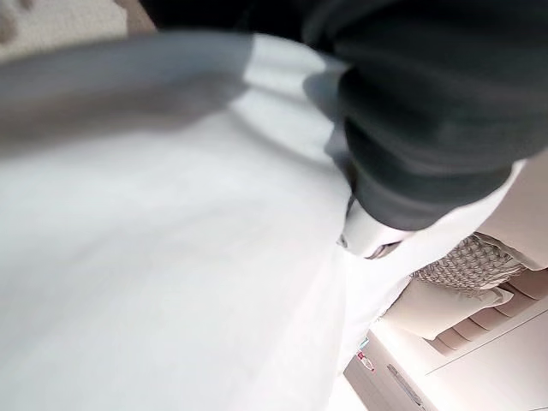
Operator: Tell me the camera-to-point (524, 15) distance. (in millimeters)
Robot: 86 millimetres
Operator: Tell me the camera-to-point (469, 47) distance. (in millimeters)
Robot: 99 millimetres
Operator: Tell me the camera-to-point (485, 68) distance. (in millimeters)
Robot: 102 millimetres
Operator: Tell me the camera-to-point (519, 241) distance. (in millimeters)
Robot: 874 millimetres
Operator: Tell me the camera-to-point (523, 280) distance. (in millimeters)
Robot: 1025 millimetres
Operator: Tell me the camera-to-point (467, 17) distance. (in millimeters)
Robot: 94 millimetres
